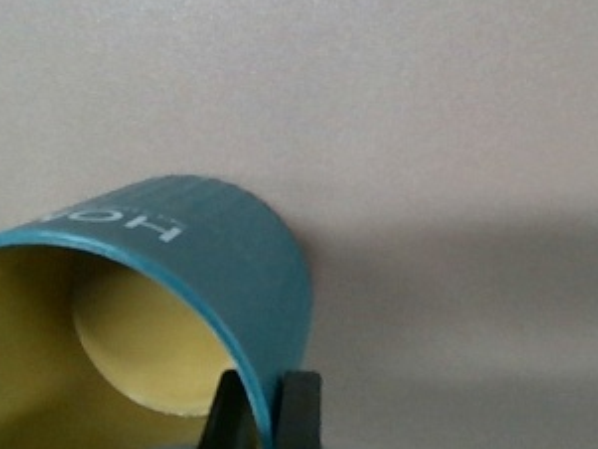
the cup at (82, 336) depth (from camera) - 23.3 cm.
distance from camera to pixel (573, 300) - 22.2 cm.
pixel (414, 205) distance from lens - 22.3 cm.
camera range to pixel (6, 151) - 23.6 cm.
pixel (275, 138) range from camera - 22.5 cm.
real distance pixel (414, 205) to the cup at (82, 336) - 10.5 cm.
